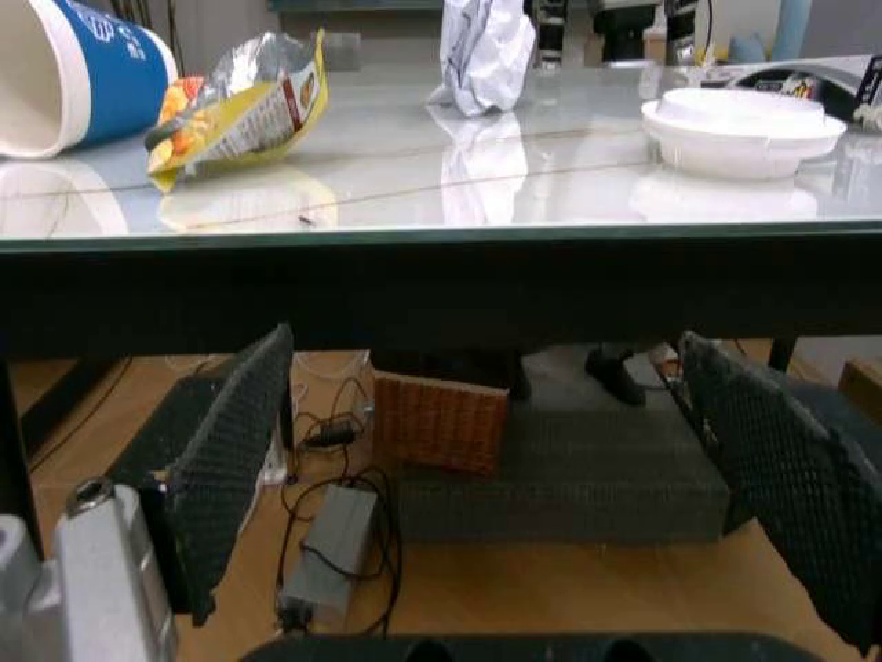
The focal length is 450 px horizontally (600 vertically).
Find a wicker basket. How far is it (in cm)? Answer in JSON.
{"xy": [441, 421], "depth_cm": 101.0}
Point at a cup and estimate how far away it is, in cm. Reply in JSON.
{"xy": [76, 71], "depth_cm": 26.7}
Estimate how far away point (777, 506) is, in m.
0.088
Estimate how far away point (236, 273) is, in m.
0.177
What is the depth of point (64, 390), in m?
1.392
